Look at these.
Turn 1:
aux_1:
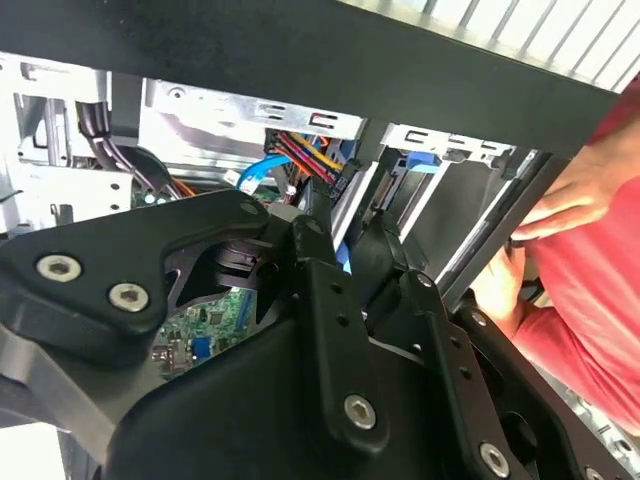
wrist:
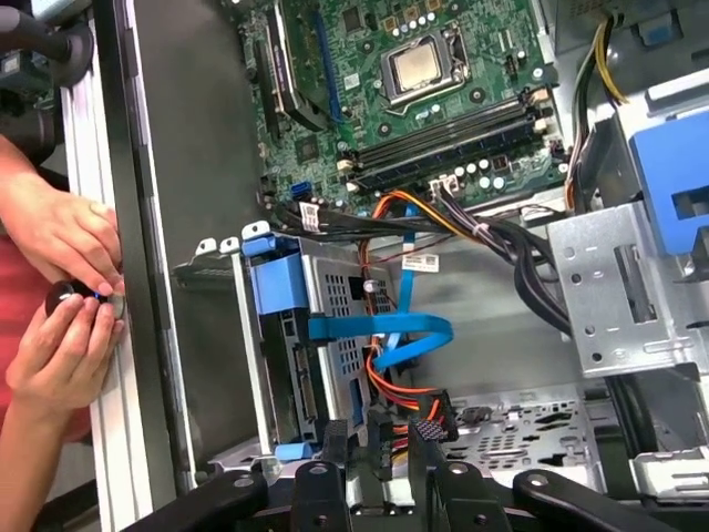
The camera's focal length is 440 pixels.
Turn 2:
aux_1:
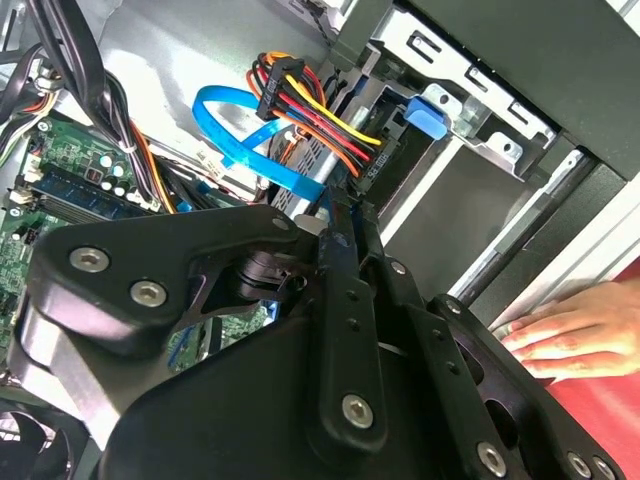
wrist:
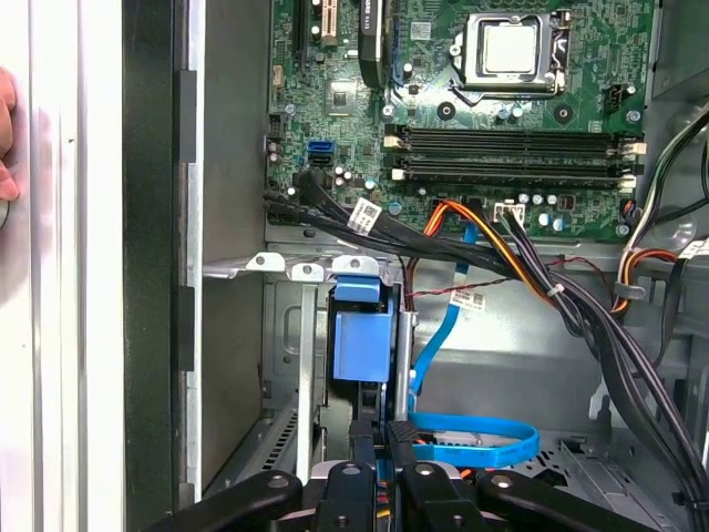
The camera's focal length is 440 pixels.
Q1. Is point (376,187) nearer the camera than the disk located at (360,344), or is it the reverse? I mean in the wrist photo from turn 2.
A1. The disk located at (360,344).

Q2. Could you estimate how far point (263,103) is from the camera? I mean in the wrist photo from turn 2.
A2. About 295 mm from the camera.

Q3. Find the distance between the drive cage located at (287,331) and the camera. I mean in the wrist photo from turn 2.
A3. The drive cage located at (287,331) sits about 332 mm away.

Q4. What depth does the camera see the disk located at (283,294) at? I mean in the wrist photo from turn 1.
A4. Depth: 227 mm.

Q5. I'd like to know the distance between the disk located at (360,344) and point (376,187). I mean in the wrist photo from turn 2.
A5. The distance is about 157 mm.

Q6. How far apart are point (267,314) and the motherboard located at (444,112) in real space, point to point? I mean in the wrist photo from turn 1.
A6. Close to 217 mm.

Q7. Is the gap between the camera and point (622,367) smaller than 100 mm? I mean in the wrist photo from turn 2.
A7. Nope

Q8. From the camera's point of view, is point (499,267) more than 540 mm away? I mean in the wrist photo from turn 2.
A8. Nope

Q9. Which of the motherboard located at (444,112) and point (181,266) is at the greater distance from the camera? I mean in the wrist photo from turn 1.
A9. The motherboard located at (444,112) is further away.

